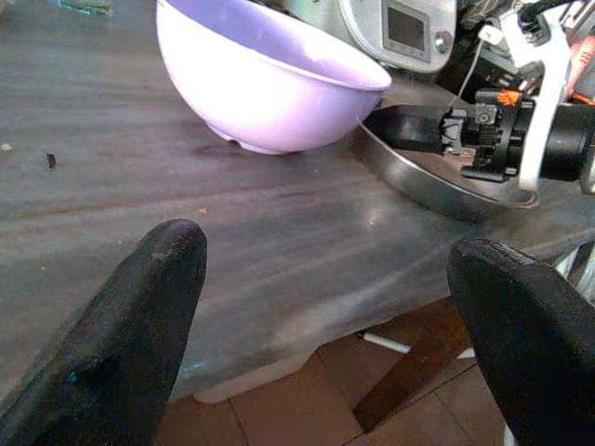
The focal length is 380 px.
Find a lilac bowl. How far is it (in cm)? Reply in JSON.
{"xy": [261, 94], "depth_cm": 17.5}
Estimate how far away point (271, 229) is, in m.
0.18
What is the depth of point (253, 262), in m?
0.15
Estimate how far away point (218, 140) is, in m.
0.22
